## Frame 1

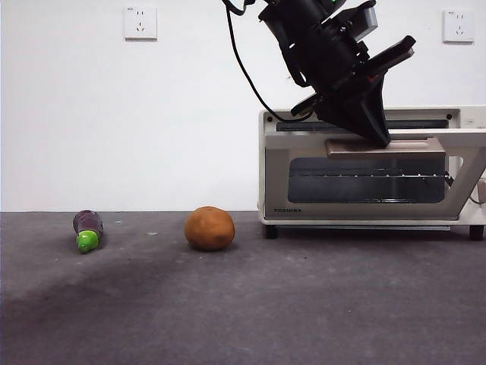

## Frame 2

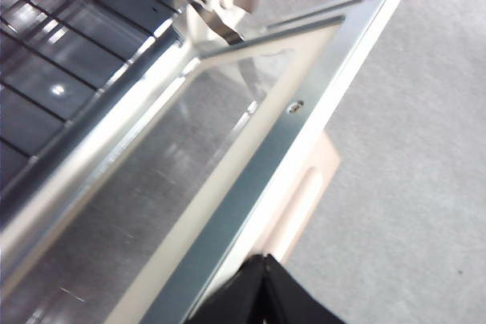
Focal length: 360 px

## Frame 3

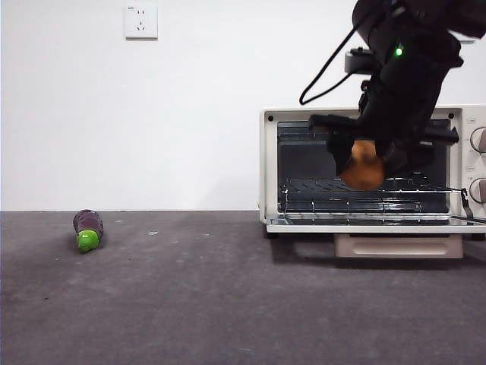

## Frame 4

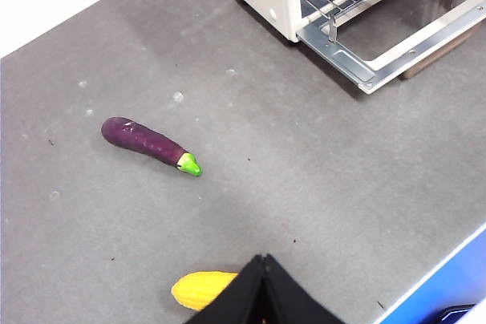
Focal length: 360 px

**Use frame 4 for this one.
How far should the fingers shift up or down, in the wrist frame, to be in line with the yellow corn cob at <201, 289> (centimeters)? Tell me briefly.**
Shift 16.2 cm down to line up.

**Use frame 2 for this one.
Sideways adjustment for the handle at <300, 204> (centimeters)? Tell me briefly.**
Best guess: 1.6 cm right.

